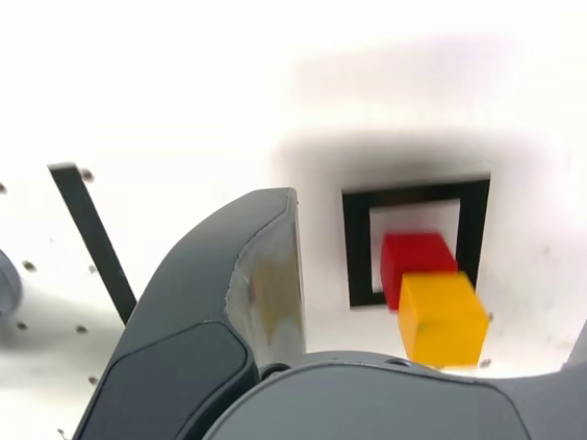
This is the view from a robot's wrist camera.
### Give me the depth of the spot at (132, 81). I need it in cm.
Approximately 23.8 cm

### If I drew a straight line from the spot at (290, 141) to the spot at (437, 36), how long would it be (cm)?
Approximately 10.0 cm

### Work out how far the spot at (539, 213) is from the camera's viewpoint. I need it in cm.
Approximately 27.7 cm

